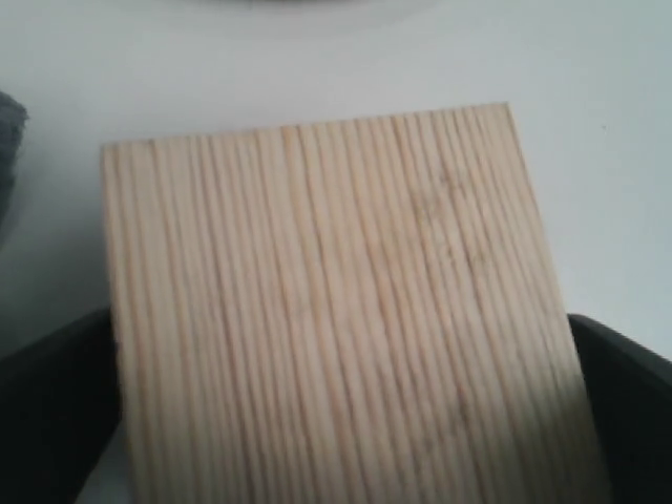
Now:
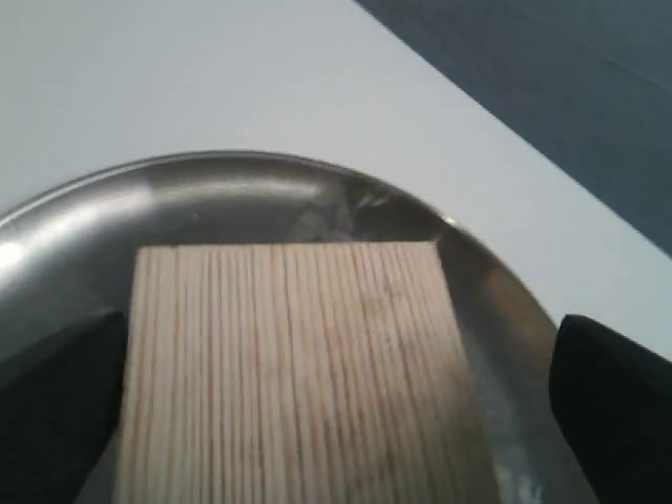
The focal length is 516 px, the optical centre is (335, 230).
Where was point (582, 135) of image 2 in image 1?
out of view
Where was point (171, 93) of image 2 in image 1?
out of view
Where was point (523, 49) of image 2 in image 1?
out of view
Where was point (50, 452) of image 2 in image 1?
on the gripper
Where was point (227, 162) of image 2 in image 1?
out of view
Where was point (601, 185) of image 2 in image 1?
out of view
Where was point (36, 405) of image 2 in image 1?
on the gripper
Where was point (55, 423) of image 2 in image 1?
on the gripper
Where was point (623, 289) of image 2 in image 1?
out of view
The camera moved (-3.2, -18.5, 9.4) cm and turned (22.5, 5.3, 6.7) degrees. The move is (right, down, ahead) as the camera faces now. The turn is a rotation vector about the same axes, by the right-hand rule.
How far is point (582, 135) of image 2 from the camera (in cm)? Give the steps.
Same point in image 1: out of view, so can't triangulate
Estimated depth ≈ 72.8 cm
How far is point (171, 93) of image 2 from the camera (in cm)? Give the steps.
Same point in image 1: out of view, so can't triangulate
Estimated depth ≈ 27.5 cm
